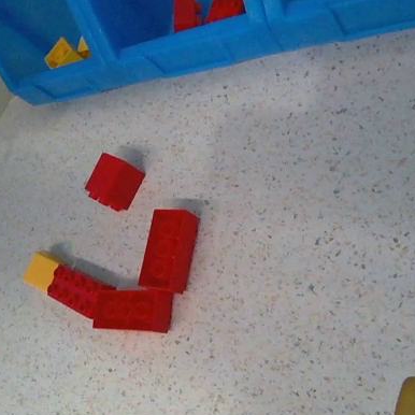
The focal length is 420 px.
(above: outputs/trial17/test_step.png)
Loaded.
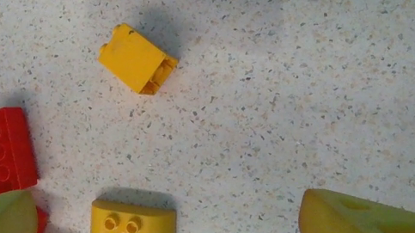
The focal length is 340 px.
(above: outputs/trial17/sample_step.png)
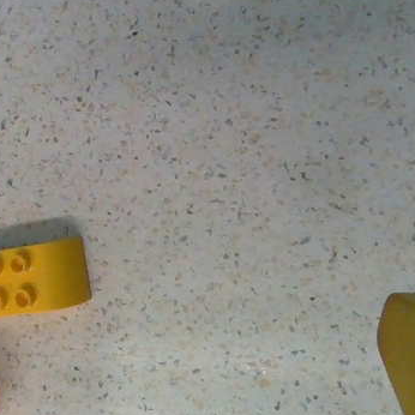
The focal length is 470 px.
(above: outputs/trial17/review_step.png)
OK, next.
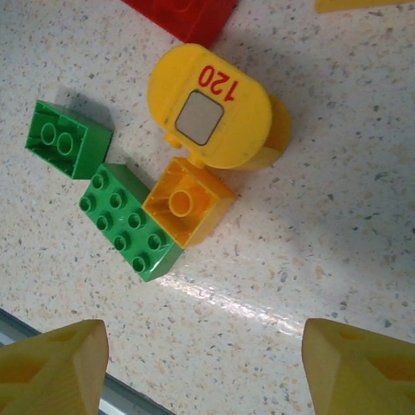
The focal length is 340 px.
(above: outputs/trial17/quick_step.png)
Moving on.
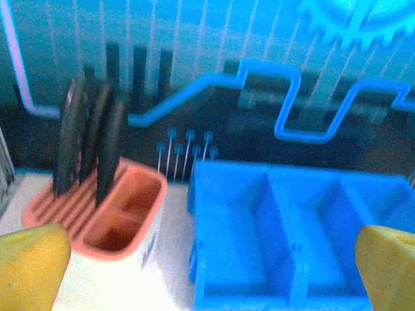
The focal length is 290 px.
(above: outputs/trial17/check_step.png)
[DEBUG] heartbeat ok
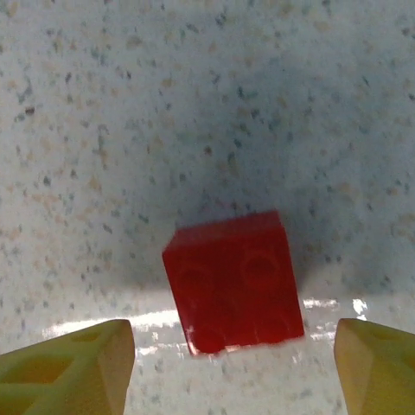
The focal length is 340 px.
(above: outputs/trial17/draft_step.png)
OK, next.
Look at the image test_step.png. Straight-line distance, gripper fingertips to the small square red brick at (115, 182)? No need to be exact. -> 30 cm
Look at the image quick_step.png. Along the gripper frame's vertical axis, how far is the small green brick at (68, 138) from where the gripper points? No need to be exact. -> up: 2 cm
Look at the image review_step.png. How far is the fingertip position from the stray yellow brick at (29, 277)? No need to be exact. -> 14 cm
